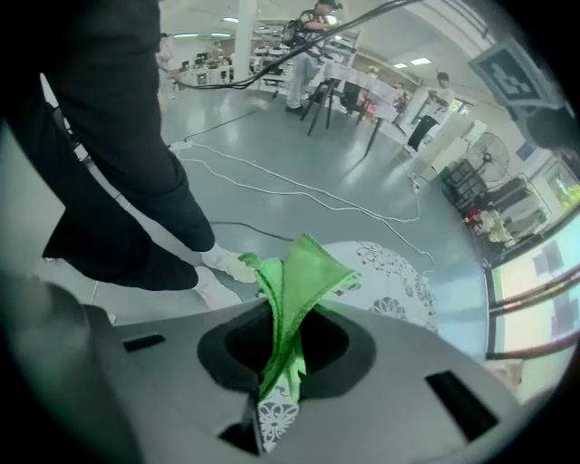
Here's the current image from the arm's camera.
The distance from the camera to the spot at 328,199 comes out to 0.86 meters.
Of the spot at 308,125 and the spot at 365,119, the camera is closer to the spot at 308,125.
The z-distance from the camera to the spot at 212,119 is 1.28 meters.
